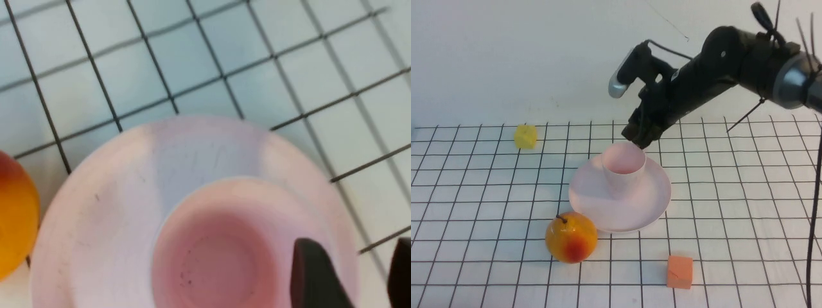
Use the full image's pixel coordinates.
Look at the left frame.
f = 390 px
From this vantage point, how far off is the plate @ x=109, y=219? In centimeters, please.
26.0
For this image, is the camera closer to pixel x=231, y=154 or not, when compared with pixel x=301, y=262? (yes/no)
No.
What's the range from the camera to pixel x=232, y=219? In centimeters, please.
25.7
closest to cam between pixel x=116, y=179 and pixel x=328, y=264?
pixel x=328, y=264
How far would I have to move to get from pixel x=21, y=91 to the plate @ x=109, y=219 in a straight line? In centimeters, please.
11.0
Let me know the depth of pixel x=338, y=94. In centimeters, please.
28.4
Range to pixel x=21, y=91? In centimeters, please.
27.3
